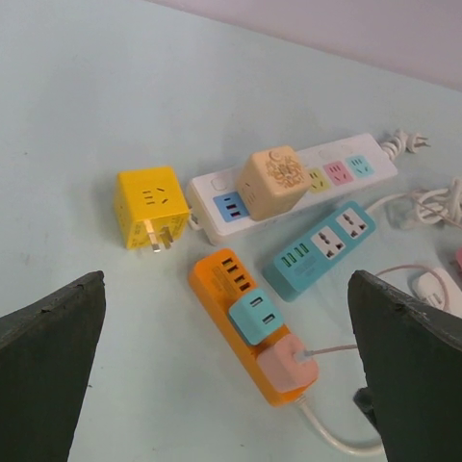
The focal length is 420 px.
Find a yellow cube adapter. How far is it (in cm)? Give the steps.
Pixel: (151, 211)
Endpoints: (146, 168), (156, 251)
Span in the image = sqrt((156 - 146)^2 + (251 - 168)^2) = 84 px
Actual span ≈ 8.4 cm
Depth = focal length * actual span / span in the image = 420 * 8.4 / 84 = 42.0 cm
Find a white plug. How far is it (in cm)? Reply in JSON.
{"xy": [426, 288], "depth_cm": 51.2}
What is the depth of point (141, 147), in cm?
50.2
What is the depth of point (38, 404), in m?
0.097
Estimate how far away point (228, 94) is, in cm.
59.6
